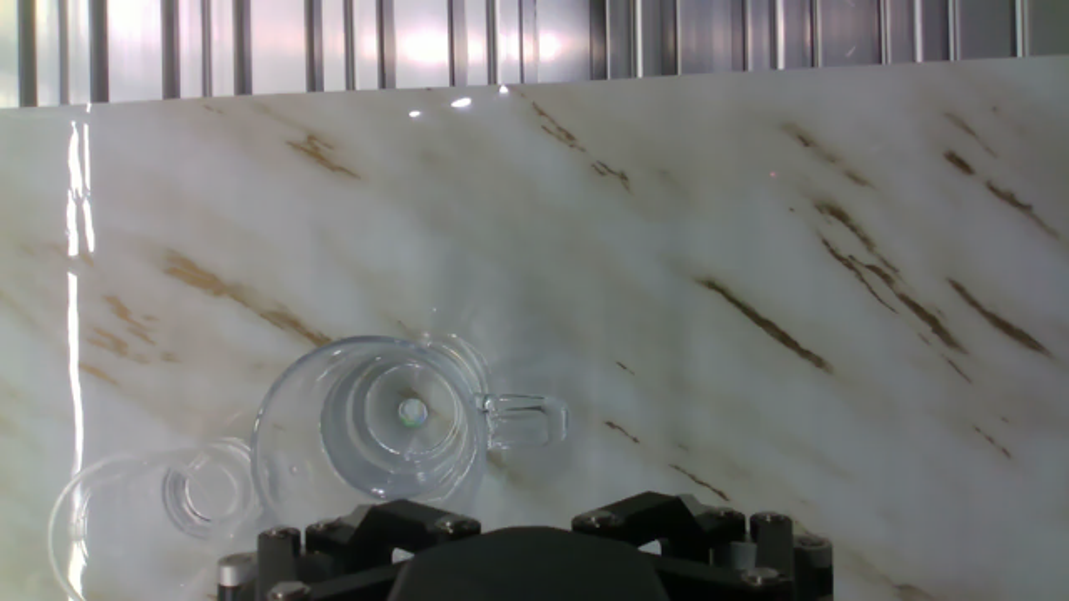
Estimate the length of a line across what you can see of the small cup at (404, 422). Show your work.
Actual size ~ 17.6 cm
Edge pixels: (252, 438), (564, 407)
Size in pixels = sqrt((564 - 252)**2 + (438 - 407)**2) = 314 px
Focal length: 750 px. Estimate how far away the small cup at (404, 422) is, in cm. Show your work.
Distance from the camera = focal length * actual size / size in pixels = 750 * 17.6 / 314 = 42.0 cm
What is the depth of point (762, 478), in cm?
42.8
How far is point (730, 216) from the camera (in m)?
0.429
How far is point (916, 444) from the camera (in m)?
0.430
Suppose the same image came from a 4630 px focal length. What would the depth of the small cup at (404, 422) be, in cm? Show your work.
Distance from the camera = focal length * actual size / size in pixels = 4630 * 17.6 / 314 = 259.5 cm
